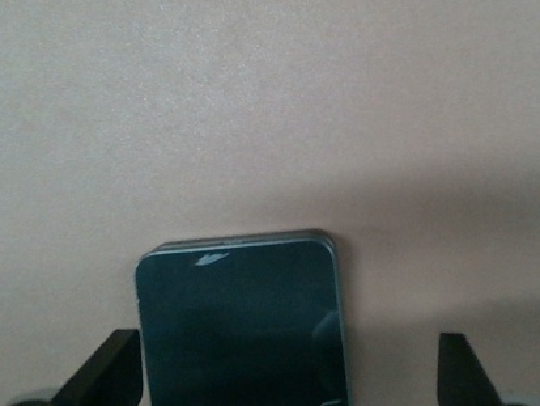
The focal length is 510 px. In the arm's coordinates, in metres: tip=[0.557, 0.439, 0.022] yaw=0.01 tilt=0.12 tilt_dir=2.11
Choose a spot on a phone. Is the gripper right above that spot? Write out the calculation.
Phone: at (241, 312)
Going straight down, the gripper lands at: (298, 330)
Offset right in the image ≈ -0.021 m
Offset up in the image ≈ 0.006 m
Image right, in the arm's axes = (cos(yaw), sin(yaw)) = (cos(0.01), sin(0.01)) = (1.000, 0.010)
Image up, in the arm's axes = (-sin(yaw), cos(yaw)) = (-0.010, 1.000)
Move = offset right · image right + offset up · image up = -0.021 · (1.000, 0.010) + 0.006 · (-0.010, 1.000) = (-0.021, 0.006) m
Target = tip + move = (0.557, 0.439) + (-0.021, 0.006) = (0.536, 0.445) m
Distance to move = √((-0.021)² + 0.006²) = 0.022 m
Lined up (within 0.02 m)? 0.022 ≥ 0.02, so no
